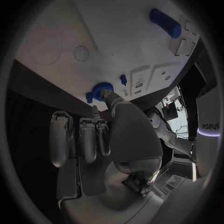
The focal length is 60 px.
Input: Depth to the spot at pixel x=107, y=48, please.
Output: 3.0 in
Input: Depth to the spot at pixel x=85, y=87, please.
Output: 5.8 in
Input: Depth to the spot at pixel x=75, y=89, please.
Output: 5.5 in
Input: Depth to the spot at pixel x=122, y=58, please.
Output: 4.0 in
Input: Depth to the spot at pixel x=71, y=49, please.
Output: 2.5 in
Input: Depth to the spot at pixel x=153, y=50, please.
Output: 3.3 in
